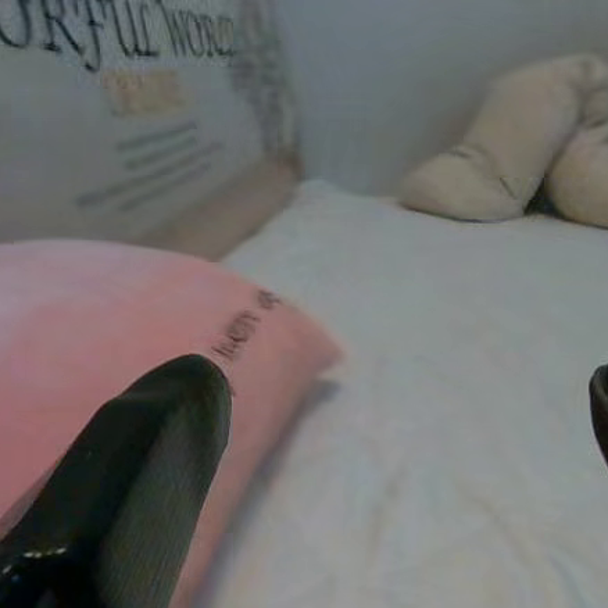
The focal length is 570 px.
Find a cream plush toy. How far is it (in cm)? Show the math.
Location: (543, 125)
Edges: (529, 199), (536, 64)
Apparent size = √((536 - 529)² + (199 - 64)²) = 135 px
Actual size ≈ 24.1 cm
Distance from the camera = focal length · actual size / apparent size = 570 · 24.1 / 135 = 101.8 cm
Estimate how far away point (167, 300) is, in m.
0.325
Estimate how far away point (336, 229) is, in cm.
89.3
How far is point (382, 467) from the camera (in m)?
0.381
